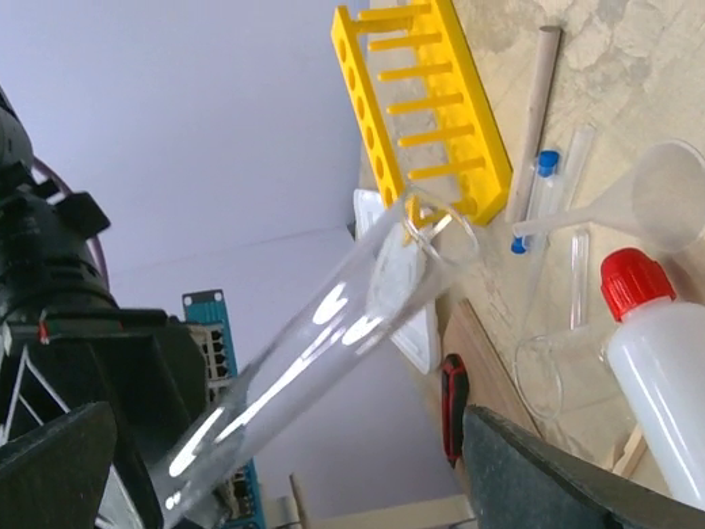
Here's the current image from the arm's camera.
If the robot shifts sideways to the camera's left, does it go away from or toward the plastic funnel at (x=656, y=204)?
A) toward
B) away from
B
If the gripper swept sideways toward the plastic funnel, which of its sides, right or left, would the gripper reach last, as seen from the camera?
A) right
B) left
A
